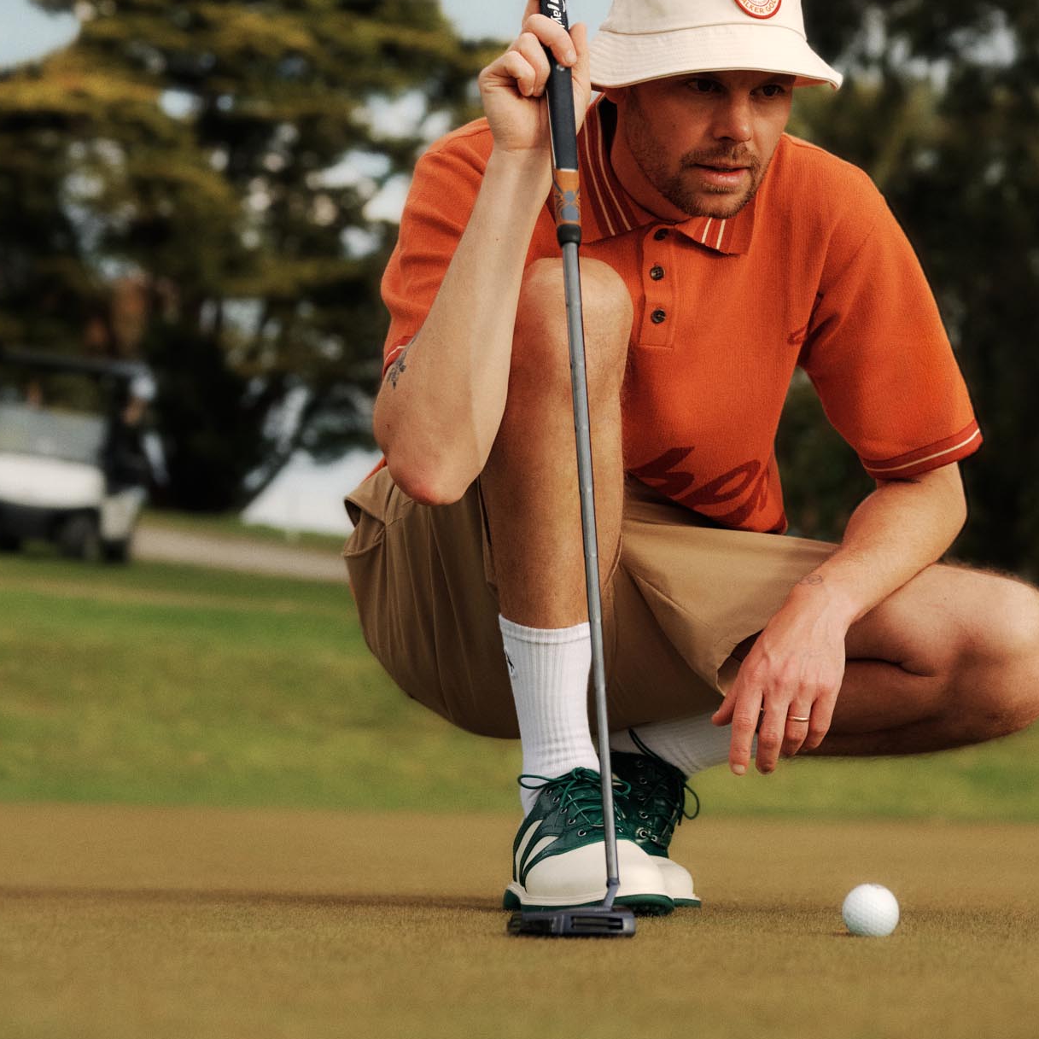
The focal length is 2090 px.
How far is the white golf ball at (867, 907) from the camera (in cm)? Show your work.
Edge pixels: (841, 910), (899, 910)
Actual size ≈ 8.3 cm
Size in the image = 899 - 841 = 58 px
Depth = focal length * actual size / size in the image = 2090 * 8.3 / 58 = 299.1 cm
